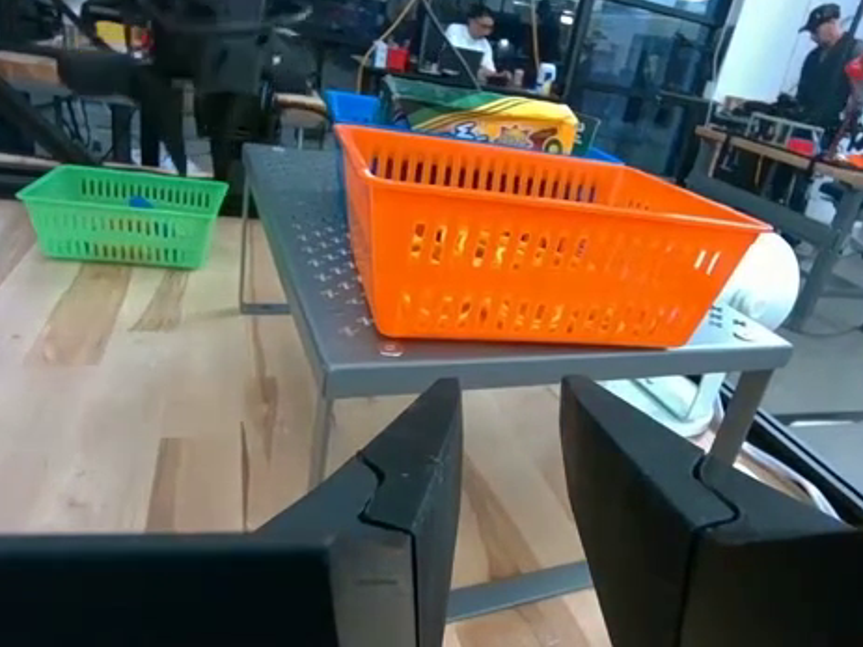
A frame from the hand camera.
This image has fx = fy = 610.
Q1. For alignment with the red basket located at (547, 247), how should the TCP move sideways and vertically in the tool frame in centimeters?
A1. Right: 1.7 cm, up: 0.2 cm

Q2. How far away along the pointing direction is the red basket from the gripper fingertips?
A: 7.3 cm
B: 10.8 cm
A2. B

